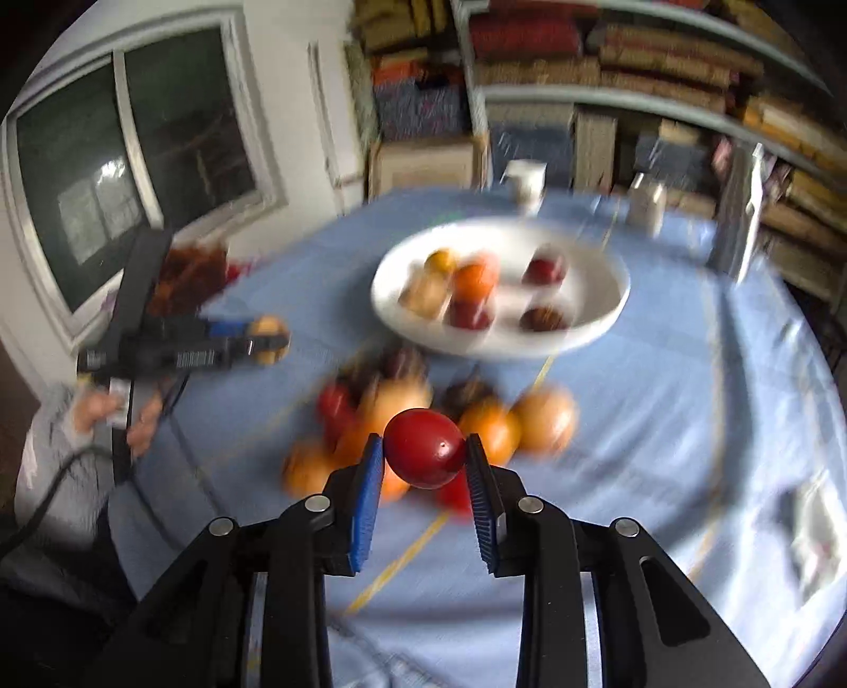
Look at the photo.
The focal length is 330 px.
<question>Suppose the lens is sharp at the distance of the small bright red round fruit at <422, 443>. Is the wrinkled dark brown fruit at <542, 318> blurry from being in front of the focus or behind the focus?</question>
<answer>Behind the focus</answer>
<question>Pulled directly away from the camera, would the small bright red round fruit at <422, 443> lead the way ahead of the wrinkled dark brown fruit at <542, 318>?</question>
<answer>No</answer>
